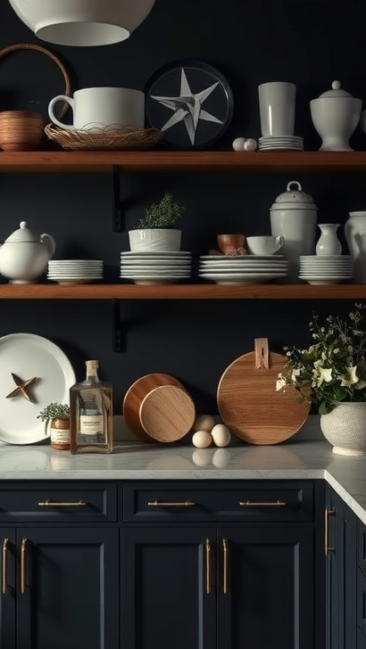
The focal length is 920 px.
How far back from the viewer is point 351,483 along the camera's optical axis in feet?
8.96

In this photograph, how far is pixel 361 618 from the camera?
2.53 meters

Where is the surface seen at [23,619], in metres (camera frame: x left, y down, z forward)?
(0.51, 0.95, 2.96)

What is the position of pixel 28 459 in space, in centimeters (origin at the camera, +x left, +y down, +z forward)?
(53, 46, 311)

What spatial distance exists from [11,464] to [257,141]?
147 cm

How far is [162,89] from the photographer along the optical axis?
11.0 ft

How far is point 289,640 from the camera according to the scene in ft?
9.81

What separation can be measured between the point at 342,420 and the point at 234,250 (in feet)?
2.30

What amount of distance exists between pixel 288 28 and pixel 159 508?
1.82 meters

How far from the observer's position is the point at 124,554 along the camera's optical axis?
2.97 m

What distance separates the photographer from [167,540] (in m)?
2.97

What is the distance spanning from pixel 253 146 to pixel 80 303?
34.6 inches

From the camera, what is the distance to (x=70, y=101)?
3159 mm

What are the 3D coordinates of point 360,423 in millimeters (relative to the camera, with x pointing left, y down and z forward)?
(-589, 330, 3055)

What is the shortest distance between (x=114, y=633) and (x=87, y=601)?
13 centimetres

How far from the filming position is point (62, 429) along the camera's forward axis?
3224 mm

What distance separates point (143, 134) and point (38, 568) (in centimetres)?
149

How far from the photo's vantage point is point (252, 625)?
2985 mm
